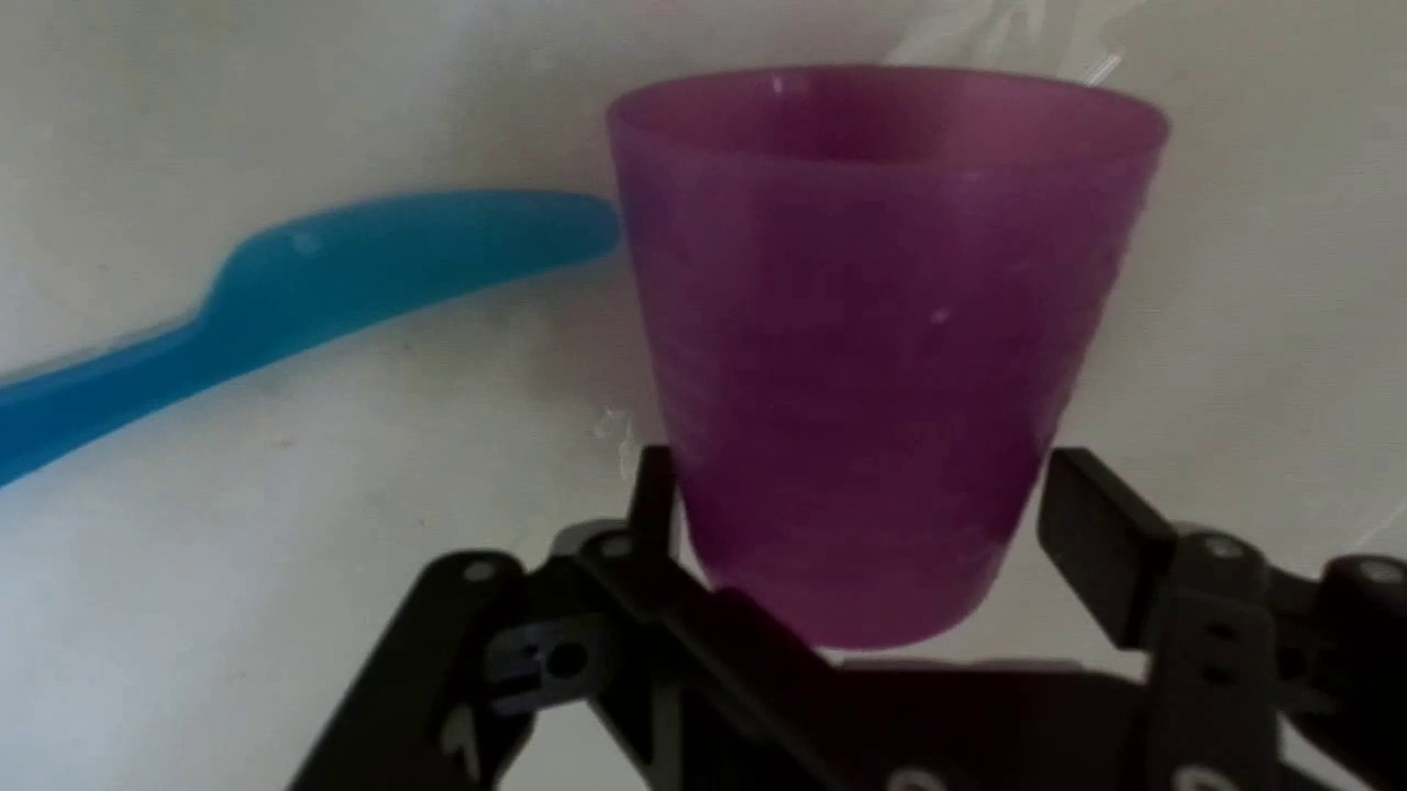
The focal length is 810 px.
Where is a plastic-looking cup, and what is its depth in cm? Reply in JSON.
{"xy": [882, 212], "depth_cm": 8.8}
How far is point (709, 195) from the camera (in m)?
0.094
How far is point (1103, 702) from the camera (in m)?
0.090
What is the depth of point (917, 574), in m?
0.126
